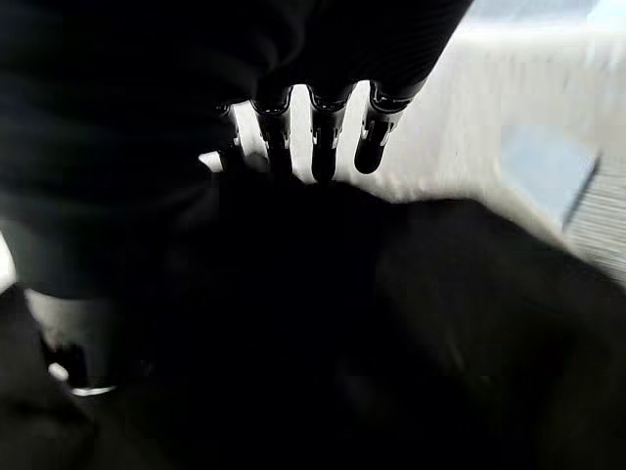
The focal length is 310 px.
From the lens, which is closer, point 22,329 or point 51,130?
point 51,130

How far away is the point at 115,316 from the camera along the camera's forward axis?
6.6 centimetres

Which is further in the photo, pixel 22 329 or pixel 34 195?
pixel 22 329

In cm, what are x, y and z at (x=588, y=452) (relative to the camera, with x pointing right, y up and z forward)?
(8.0, -5.6, 8.3)

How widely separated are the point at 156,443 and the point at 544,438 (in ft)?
0.352

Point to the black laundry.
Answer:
(440,312)

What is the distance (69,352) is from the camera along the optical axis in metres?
0.067

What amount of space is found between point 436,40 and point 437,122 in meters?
0.319

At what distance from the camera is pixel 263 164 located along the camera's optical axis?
0.142 m

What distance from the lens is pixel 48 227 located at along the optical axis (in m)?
0.049

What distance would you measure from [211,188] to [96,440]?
2.88 inches

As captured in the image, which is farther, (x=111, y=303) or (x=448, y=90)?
(x=448, y=90)

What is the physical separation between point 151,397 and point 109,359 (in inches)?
0.70

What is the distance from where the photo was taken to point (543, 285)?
0.370ft

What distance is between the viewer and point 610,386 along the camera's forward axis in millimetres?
88

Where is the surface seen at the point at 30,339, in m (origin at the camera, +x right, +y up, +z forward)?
(-0.098, -0.033, 0.113)

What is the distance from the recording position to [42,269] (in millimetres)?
55

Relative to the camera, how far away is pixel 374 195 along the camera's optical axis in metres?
0.139
